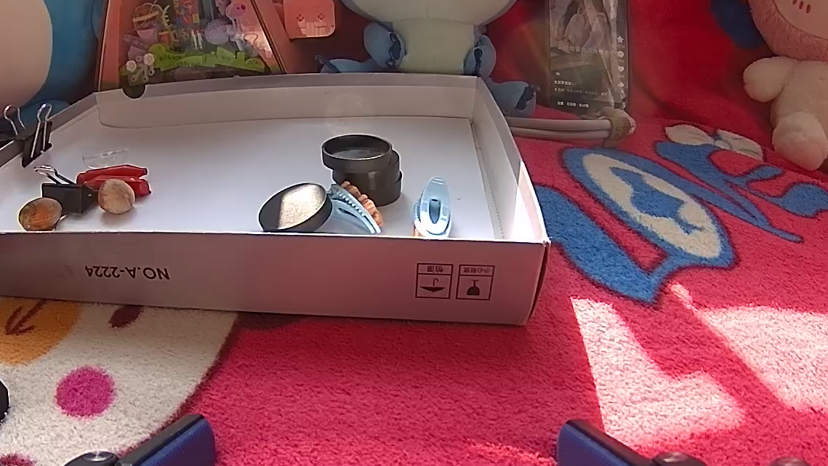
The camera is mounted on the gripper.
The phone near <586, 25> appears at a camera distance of forty centimetres.
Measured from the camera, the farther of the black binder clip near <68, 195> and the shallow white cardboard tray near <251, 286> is the black binder clip.
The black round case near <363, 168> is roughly four centimetres across.
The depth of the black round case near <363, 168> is twenty-five centimetres.
